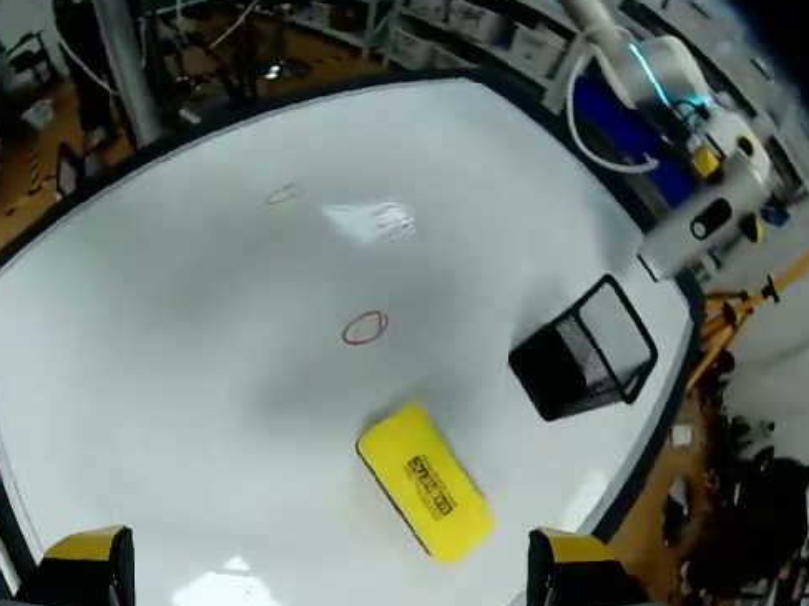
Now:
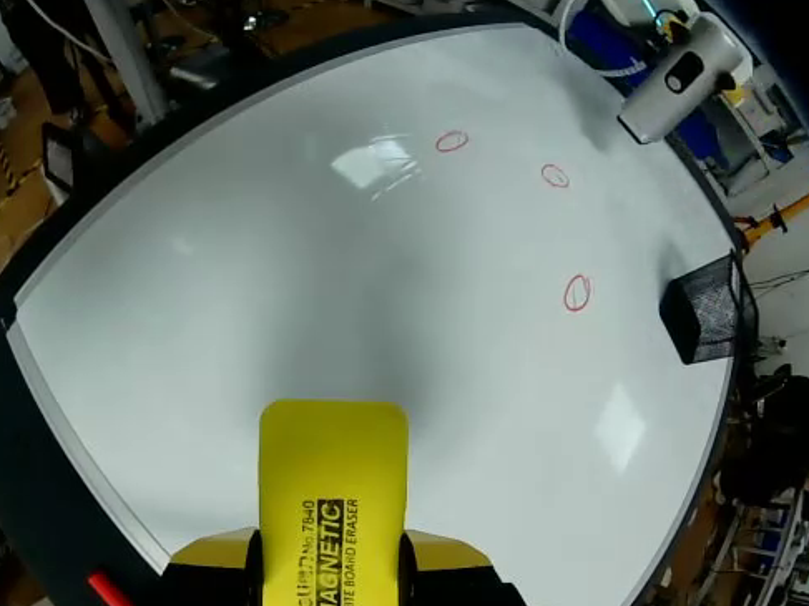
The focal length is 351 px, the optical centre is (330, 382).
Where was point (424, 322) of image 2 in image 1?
[188, 341]
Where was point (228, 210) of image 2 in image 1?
[102, 250]
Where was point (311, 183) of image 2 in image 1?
[155, 233]
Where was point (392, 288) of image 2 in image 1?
[175, 313]
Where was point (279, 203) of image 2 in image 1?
[131, 247]
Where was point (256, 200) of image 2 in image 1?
[119, 244]
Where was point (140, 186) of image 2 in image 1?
[65, 225]
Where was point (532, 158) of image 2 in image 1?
[370, 204]
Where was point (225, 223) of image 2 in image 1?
[97, 259]
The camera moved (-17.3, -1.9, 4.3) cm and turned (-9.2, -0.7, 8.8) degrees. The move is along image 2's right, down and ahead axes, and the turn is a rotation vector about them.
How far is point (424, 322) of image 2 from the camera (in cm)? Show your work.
Match in image 1: (188, 341)
Lens distortion: too large to triangulate
Depth by eye: about 21.0 cm
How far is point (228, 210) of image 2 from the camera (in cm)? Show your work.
Match in image 1: (102, 250)
Lens distortion: too large to triangulate
Depth by eye: about 21.4 cm
